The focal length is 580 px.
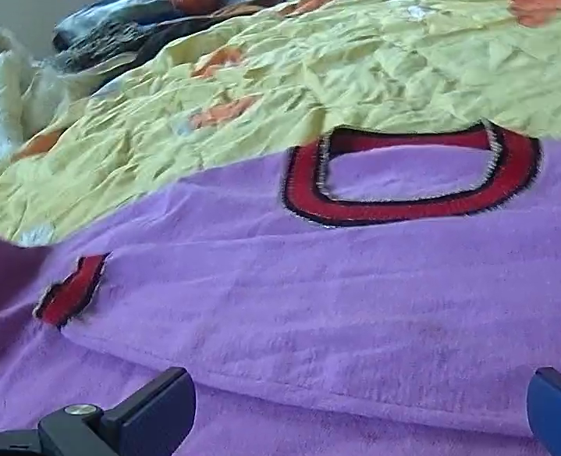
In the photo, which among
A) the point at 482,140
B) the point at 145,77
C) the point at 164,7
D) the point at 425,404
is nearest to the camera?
the point at 425,404

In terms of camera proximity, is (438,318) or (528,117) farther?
(528,117)

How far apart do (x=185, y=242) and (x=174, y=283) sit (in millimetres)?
47

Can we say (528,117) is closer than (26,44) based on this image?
Yes

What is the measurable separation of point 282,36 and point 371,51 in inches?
7.97

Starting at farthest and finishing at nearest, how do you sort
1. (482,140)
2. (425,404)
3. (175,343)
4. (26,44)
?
(26,44)
(482,140)
(175,343)
(425,404)

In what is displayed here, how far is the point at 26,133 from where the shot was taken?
895mm

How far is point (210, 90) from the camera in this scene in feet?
2.17

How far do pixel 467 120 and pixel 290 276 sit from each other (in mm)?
202

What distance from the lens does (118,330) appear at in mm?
318

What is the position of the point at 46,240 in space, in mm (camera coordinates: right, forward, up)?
(-207, 488, -10)

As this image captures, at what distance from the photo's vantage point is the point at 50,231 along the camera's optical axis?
0.50 metres

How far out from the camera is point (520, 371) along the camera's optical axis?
0.20m

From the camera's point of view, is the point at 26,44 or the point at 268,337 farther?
the point at 26,44

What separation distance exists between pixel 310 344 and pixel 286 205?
0.14 meters

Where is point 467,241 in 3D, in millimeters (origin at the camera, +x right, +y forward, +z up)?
(91, 277, -7)

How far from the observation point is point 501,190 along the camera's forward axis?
314 millimetres

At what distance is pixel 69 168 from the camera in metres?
0.62

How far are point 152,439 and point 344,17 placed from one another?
750 mm

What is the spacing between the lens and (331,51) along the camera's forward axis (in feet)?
2.02

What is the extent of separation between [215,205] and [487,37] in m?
0.35

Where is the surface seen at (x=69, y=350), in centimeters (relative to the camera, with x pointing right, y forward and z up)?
(-12.5, 32.3, -7.0)

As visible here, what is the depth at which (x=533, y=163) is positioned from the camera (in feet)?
1.05
